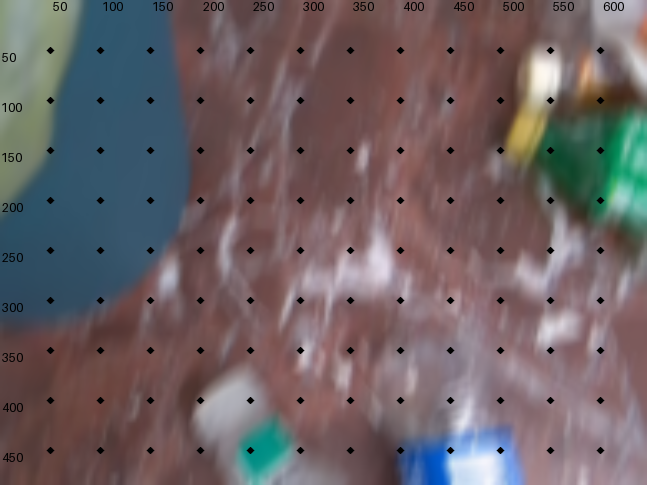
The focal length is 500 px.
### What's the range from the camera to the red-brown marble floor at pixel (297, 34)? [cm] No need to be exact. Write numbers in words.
forty centimetres

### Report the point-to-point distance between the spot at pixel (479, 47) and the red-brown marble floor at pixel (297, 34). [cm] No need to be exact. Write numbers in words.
fourteen centimetres

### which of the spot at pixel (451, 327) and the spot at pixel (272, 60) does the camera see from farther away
the spot at pixel (272, 60)

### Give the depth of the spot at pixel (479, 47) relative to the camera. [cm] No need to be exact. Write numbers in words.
forty-one centimetres

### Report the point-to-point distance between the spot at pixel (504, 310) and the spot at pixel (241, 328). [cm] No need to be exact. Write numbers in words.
sixteen centimetres

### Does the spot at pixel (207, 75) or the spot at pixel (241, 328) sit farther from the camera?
the spot at pixel (207, 75)

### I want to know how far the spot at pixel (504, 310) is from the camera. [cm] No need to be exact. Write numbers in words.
thirty-four centimetres

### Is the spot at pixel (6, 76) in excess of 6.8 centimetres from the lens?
yes

